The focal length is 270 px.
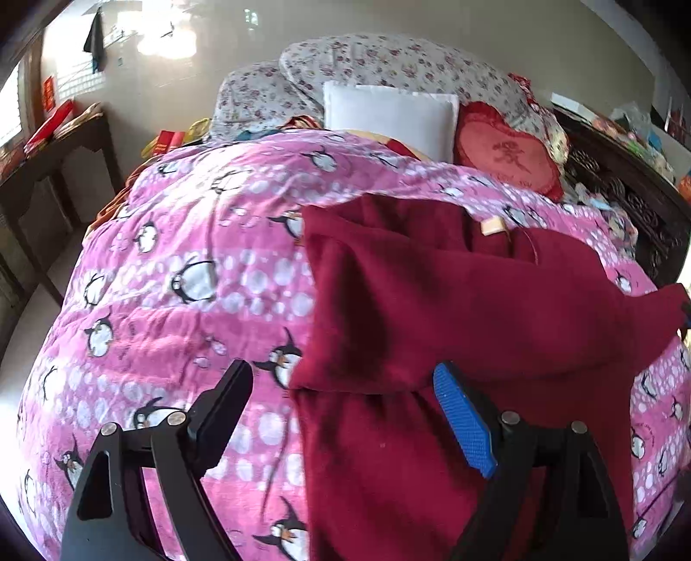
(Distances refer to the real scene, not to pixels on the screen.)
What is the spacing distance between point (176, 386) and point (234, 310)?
8.3cm

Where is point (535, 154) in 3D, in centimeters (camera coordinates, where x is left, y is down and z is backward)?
(-61.2, -43.4, -60.1)

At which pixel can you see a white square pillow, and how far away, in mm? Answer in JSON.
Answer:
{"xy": [389, 117], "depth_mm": 601}

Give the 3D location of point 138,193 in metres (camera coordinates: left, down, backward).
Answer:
(0.370, -0.175, -0.351)

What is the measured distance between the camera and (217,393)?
3.21 inches

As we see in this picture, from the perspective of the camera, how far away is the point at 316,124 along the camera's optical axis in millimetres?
646

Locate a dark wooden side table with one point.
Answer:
[56, 147]

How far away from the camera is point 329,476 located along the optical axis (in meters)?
0.142

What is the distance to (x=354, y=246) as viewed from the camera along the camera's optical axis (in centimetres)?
20.3

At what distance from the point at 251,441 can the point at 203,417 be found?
11.7 cm

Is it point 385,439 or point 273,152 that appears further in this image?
point 273,152

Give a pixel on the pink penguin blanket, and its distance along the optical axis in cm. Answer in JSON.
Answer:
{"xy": [182, 311], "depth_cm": 20.6}

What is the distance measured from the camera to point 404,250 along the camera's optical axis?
21.3cm

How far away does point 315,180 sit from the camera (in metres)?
0.300

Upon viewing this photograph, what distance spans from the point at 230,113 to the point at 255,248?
78.2 centimetres

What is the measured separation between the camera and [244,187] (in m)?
0.264

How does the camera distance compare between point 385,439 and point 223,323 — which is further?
point 223,323

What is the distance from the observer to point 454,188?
1.172 feet

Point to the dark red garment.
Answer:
(454, 311)

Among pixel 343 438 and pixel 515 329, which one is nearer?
pixel 343 438

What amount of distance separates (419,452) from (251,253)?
0.208m

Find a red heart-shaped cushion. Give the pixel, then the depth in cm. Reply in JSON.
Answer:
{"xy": [505, 156], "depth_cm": 61.9}
